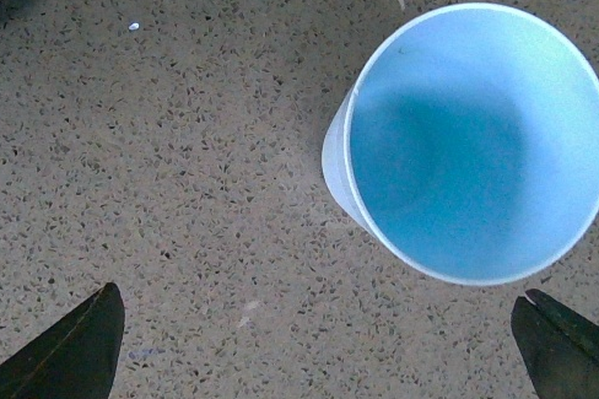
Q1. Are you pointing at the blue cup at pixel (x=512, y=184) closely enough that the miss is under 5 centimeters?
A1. No

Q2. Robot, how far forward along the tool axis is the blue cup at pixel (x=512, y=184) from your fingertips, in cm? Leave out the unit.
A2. 6.0

